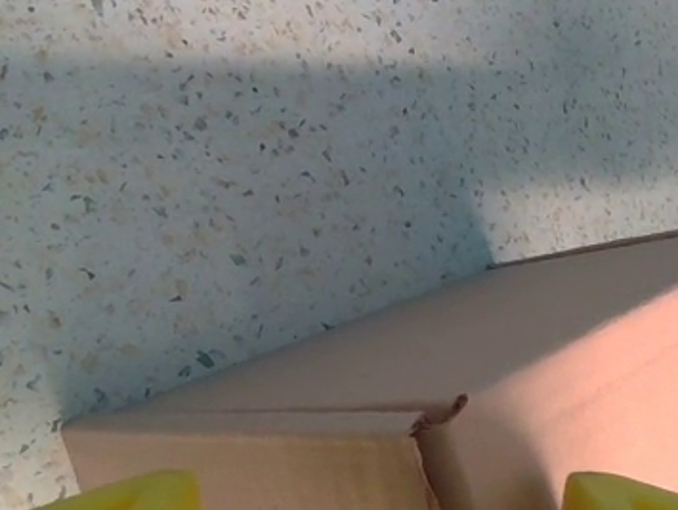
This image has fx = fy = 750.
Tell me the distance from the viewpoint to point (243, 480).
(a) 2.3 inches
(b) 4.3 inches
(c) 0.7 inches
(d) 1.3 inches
(b) 4.3 inches
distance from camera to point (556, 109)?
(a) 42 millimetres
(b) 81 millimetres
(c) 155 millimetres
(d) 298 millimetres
(d) 298 millimetres
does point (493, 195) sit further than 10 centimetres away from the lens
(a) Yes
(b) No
(a) Yes
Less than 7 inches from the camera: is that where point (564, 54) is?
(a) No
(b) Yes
(a) No
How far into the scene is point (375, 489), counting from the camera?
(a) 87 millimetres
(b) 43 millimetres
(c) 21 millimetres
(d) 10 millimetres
(a) 87 millimetres
